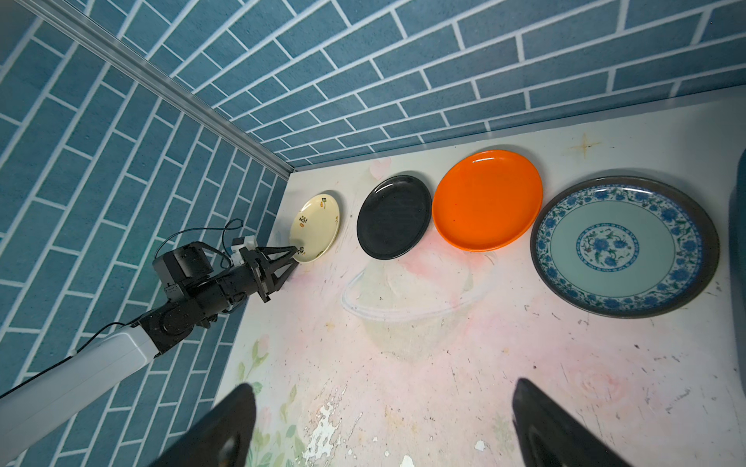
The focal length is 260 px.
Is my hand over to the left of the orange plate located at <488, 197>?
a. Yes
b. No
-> a
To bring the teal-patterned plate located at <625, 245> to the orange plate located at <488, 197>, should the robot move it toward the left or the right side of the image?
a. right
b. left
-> b
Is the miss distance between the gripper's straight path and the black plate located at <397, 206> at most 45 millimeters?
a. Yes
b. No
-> b
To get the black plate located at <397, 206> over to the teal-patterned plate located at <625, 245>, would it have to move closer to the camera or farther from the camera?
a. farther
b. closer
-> b
